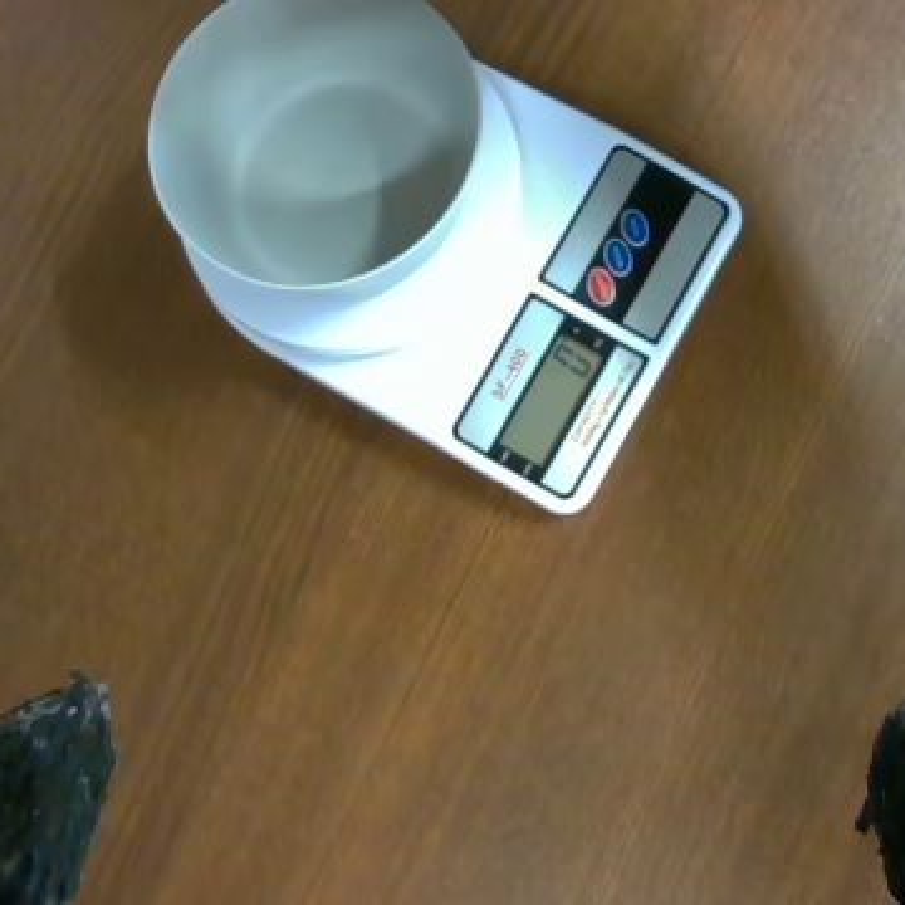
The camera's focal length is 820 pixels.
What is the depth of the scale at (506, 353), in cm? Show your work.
Real size ≈ 15.2 cm
Opposite edges: (373, 411), (547, 96)
Size in the image = √((547 − 373)² + (411 − 96)²) = 360 px
Distance from the camera = focal length × real size ÷ size in the image = 820 × 15.2 ÷ 360 = 34.6 cm
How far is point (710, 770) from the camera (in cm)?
32.6
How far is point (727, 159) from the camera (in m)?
0.359
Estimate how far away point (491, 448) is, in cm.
32.9
